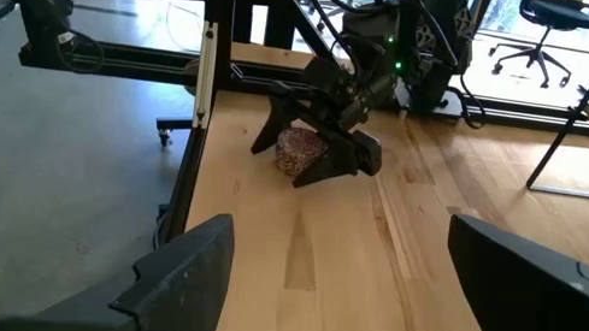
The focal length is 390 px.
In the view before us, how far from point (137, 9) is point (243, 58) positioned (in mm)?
2649

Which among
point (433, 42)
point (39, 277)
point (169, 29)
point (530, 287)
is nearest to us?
point (530, 287)

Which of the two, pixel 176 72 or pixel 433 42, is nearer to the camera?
pixel 433 42

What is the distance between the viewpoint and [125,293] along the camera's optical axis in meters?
0.06

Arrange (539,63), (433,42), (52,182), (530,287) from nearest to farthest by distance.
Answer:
(530,287) → (433,42) → (52,182) → (539,63)

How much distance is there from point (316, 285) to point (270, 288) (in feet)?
0.15

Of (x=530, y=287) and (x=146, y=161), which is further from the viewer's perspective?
(x=146, y=161)

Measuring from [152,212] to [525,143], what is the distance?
1243mm

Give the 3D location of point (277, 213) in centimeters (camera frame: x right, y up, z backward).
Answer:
(-1.9, -5.5, -44.4)

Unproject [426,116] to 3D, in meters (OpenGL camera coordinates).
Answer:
(0.227, 0.085, -0.654)

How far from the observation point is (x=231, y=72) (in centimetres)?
61.5

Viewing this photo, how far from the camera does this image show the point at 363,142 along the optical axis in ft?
1.47

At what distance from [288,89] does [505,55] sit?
3.35 metres

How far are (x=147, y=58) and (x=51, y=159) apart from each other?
1226mm

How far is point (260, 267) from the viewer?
1.263 ft

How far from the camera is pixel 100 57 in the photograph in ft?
2.00

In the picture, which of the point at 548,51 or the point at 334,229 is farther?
the point at 548,51

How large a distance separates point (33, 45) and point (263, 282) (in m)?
0.50

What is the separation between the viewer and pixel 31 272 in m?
1.22

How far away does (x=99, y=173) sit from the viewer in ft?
5.15

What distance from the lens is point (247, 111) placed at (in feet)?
1.95

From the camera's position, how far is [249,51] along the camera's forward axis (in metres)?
0.73

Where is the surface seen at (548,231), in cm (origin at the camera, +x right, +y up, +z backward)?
(33.1, -8.6, -48.9)
